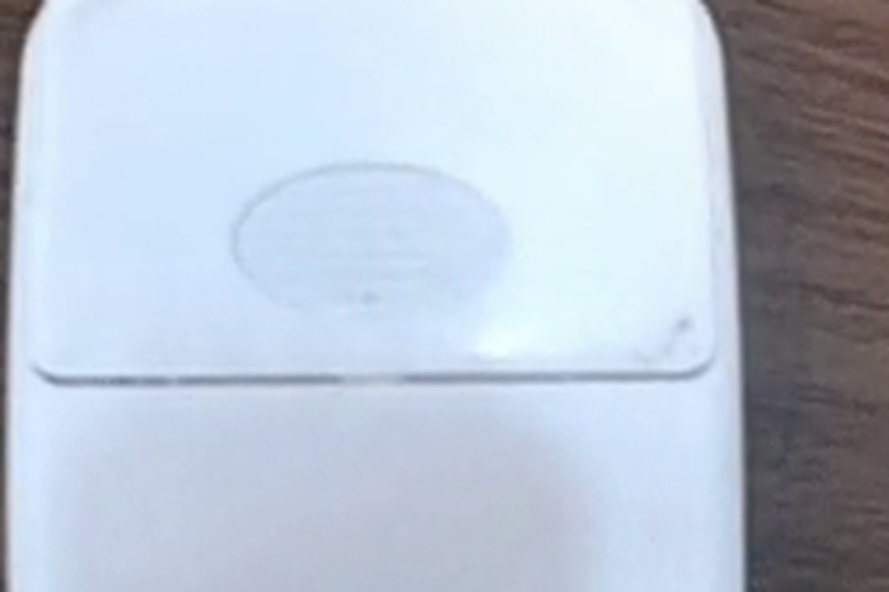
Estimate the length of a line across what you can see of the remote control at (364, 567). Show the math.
Physical size ≈ 5.2 cm
Endpoints: (8, 567), (743, 567)
Apparent size = 743 - 8 = 735 px
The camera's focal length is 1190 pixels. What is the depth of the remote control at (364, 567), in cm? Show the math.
Depth = focal length · physical size / apparent size = 1190 · 5.2 / 735 = 8.4 cm
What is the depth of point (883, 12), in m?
0.101
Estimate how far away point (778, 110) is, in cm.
10.0
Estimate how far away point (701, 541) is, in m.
0.081
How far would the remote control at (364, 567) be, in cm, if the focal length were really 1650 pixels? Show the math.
Depth = focal length · physical size / apparent size = 1650 · 5.2 / 735 = 11.7 cm
